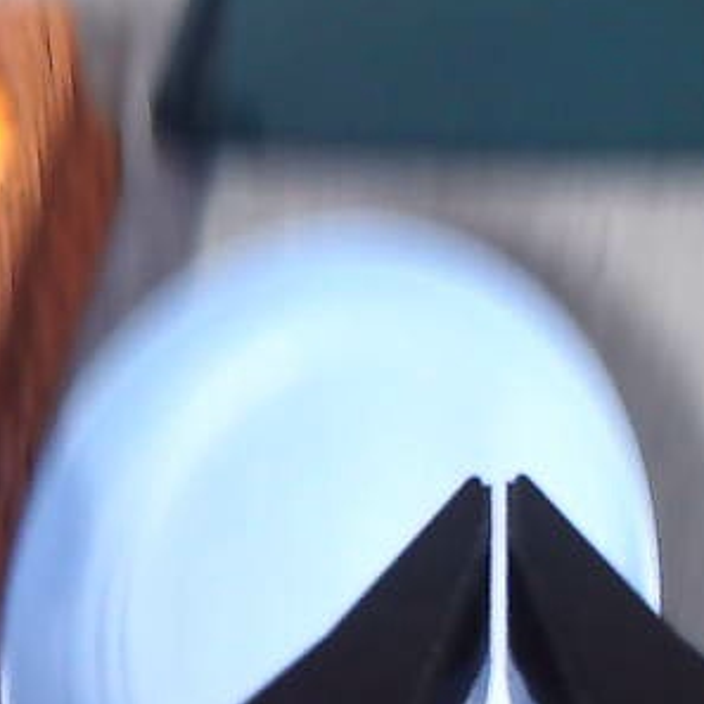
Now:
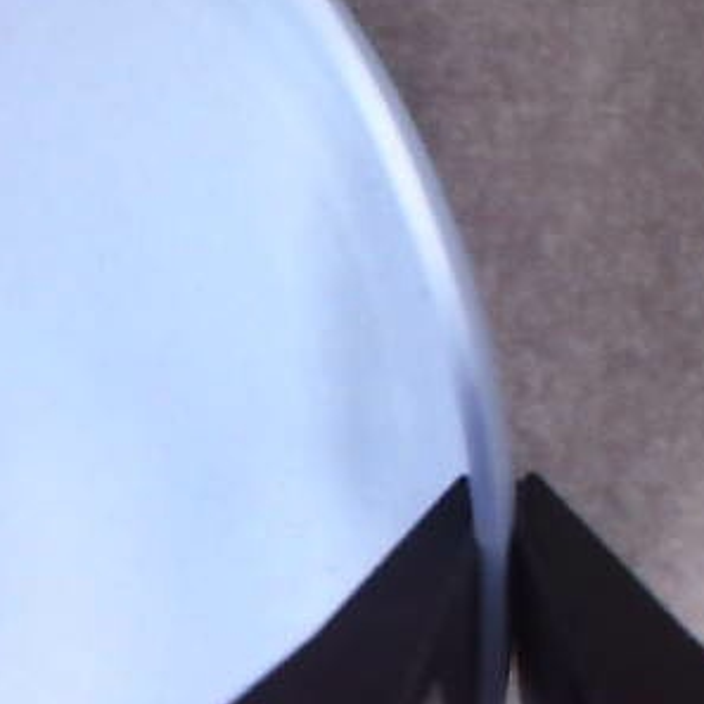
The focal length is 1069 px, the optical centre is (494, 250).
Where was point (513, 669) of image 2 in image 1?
on the gripper
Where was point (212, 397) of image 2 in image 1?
hidden
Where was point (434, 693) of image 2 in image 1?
on the gripper
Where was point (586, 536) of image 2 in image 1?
on the gripper
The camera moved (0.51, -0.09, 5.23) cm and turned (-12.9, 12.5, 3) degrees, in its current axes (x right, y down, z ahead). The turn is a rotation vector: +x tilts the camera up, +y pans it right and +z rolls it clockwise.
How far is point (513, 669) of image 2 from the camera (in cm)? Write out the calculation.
Same point in image 1: it moves with the camera, so can't triangulate
Depth by eye ≈ 11.2 cm
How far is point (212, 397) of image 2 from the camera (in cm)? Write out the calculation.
Same point in image 1: hidden, so can't triangulate
Depth by eye ≈ 15.8 cm
